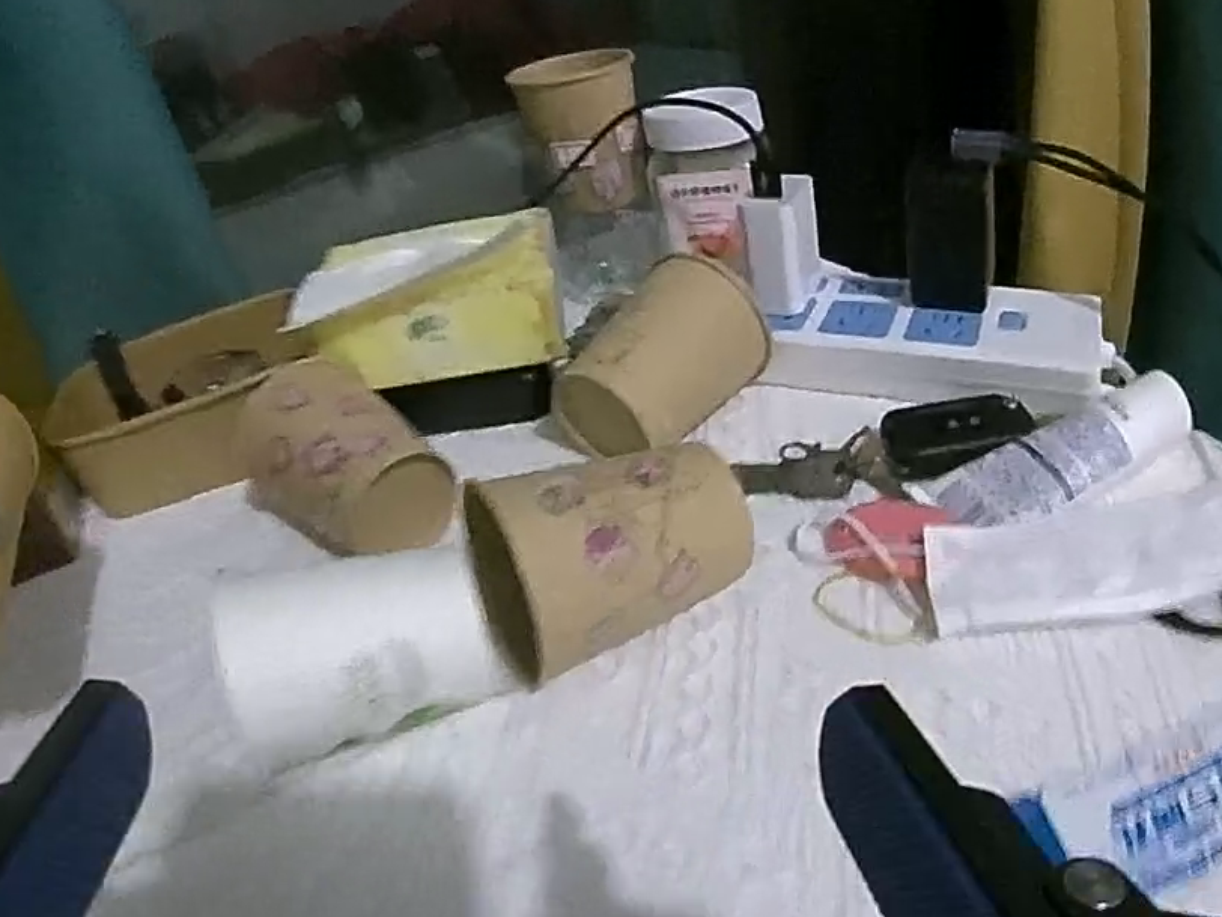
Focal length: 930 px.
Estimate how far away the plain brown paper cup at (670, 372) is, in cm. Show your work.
True size ≈ 6.0 cm
Edge pixels: (610, 320), (714, 410)
Size in the image = sqrt((714 - 610)^2 + (410 - 320)^2) = 138 px
Distance = focal length * true size / size in the image = 930 * 6.0 / 138 = 40.4 cm
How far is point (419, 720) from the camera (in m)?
0.297
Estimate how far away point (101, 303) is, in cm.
51.7
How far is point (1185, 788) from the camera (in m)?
0.198
